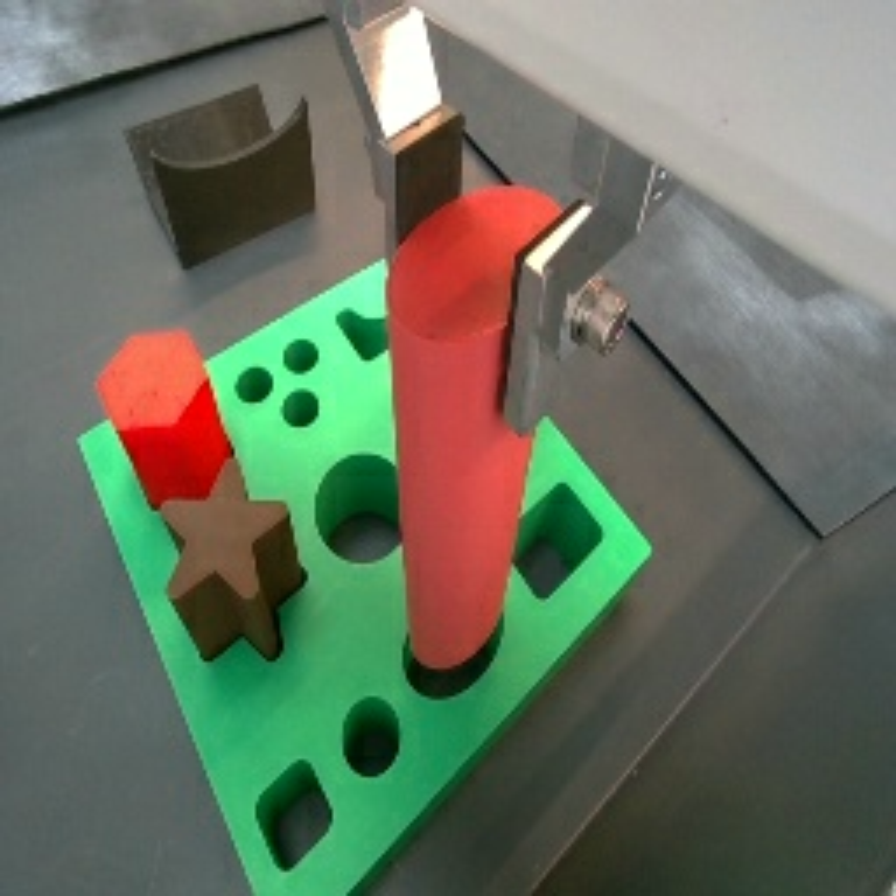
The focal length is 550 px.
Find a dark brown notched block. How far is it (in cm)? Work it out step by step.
Pixel: (218, 169)
Edges: (207, 101), (259, 231)
Apparent span = √((259 - 207)² + (231 - 101)²) = 140 px
Real span ≈ 11.2 cm
Depth = focal length × real span / apparent span = 550 × 11.2 / 140 = 44.0 cm
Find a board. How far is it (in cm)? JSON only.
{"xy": [596, 561], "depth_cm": 29.6}
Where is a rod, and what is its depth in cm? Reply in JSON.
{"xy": [456, 439], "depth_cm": 14.2}
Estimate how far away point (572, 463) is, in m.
0.322
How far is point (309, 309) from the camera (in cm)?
35.9
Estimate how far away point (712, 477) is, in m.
0.390
